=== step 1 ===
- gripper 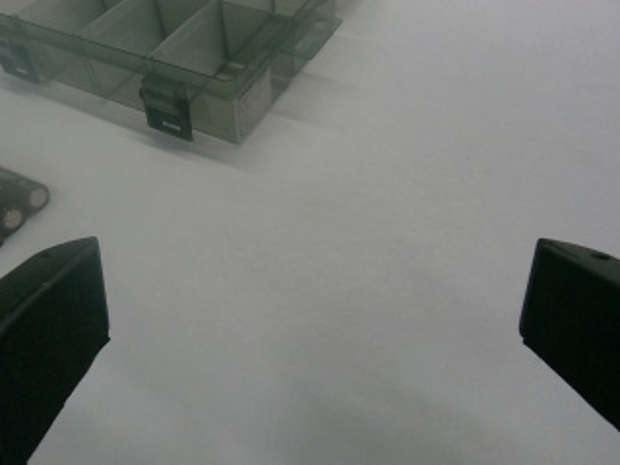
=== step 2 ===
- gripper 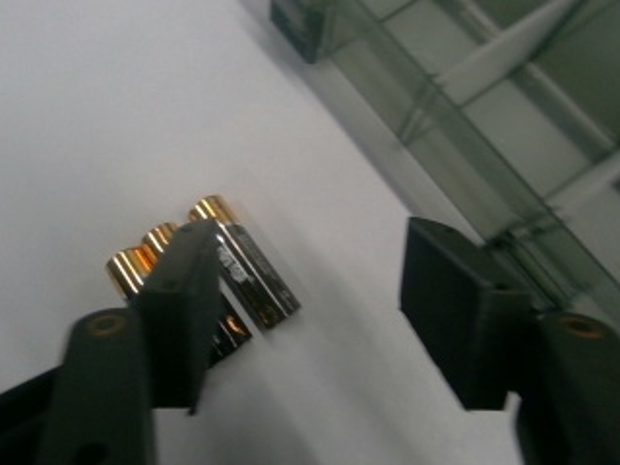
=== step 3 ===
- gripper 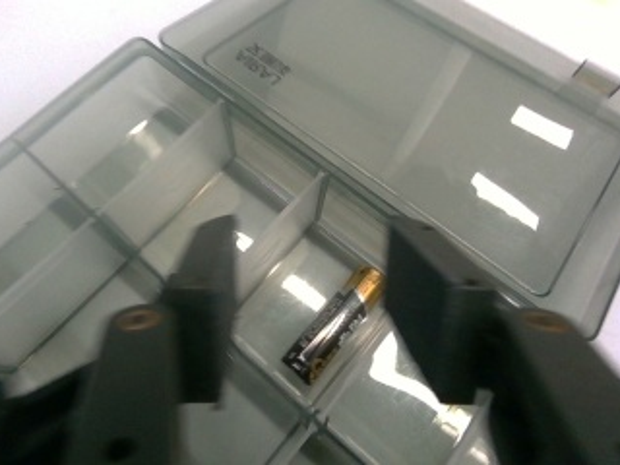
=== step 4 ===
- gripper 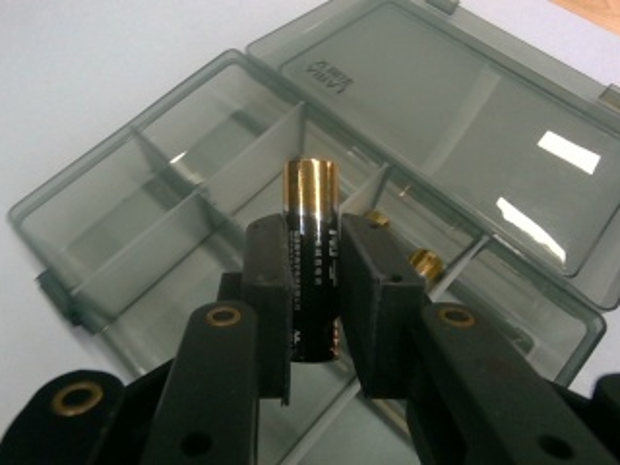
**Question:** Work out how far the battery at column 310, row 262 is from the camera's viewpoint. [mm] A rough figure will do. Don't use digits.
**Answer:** One hundred one millimetres

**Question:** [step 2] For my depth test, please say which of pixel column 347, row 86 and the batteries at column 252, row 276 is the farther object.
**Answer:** Pixel column 347, row 86

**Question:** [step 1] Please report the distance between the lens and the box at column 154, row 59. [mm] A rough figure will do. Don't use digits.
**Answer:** One hundred ninety-six millimetres

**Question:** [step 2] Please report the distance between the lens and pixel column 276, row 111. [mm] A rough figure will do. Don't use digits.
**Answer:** One hundred sixty-four millimetres

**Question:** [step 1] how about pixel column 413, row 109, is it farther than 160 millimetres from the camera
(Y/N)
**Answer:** Y

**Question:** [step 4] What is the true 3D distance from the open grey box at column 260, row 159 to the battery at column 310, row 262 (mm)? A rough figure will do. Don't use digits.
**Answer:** One hundred four millimetres

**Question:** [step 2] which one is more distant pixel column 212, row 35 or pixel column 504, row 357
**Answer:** Pixel column 212, row 35

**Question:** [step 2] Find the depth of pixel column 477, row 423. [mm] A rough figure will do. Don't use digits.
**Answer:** One hundred forty-one millimetres

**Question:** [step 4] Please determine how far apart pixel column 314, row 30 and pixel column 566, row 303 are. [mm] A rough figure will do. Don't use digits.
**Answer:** One hundred ninety-six millimetres

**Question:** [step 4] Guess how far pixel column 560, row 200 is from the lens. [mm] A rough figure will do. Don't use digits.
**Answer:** Two hundred nineteen millimetres

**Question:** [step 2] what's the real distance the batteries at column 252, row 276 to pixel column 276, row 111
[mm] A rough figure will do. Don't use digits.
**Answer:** Sixty-eight millimetres

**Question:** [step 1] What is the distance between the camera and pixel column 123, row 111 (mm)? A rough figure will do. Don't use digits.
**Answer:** Two hundred thirty-eight millimetres

